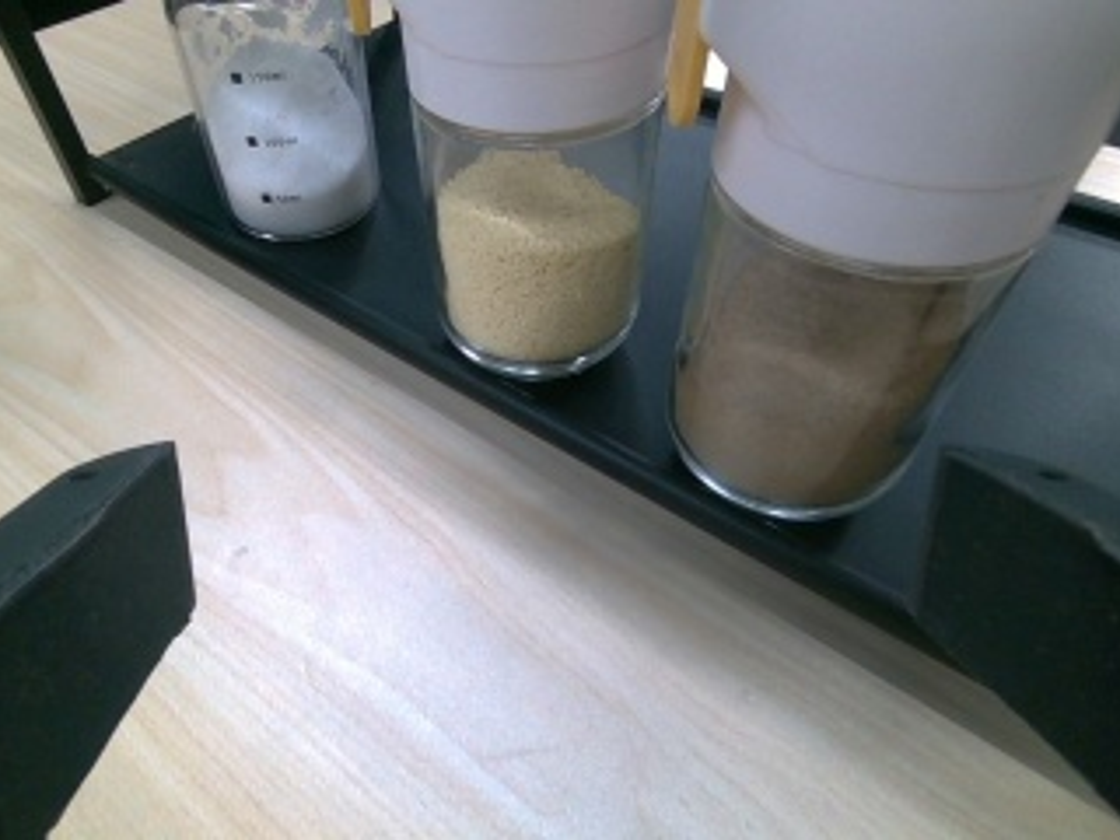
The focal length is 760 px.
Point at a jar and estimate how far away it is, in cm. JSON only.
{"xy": [267, 50], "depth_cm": 22.5}
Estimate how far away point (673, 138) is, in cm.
29.6
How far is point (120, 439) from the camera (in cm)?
21.7
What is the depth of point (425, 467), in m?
0.20
